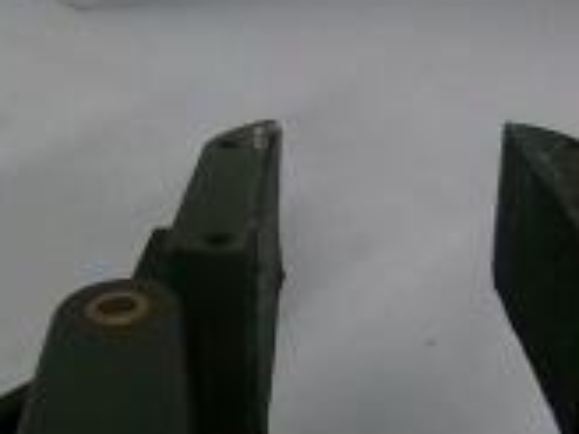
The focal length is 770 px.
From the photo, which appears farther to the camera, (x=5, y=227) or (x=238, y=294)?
(x=5, y=227)

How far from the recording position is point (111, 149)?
13.3 centimetres

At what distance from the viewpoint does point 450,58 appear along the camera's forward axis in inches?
6.29

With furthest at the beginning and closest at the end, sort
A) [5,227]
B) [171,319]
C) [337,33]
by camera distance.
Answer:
1. [337,33]
2. [5,227]
3. [171,319]

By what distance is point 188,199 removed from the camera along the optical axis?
8.5 centimetres

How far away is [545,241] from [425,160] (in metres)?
0.064

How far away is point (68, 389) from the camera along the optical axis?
63 millimetres

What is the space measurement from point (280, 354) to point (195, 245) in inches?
2.29

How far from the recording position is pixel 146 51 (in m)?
0.141

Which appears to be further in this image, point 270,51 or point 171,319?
point 270,51

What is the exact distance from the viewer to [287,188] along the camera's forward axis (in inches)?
5.51

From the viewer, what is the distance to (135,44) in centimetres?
14.1

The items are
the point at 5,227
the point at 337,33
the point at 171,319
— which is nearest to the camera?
the point at 171,319

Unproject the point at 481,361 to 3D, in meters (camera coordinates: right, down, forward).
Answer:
(0.035, 0.026, 0.139)

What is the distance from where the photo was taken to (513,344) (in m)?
0.142

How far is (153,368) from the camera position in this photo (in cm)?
6.5

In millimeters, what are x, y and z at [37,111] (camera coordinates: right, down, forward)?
(-43, -18, 132)

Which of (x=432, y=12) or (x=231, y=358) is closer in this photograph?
(x=231, y=358)

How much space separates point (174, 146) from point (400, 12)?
59 millimetres

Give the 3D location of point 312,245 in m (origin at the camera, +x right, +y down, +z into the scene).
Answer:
(0.004, 0.005, 0.138)

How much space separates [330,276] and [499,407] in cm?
3.8
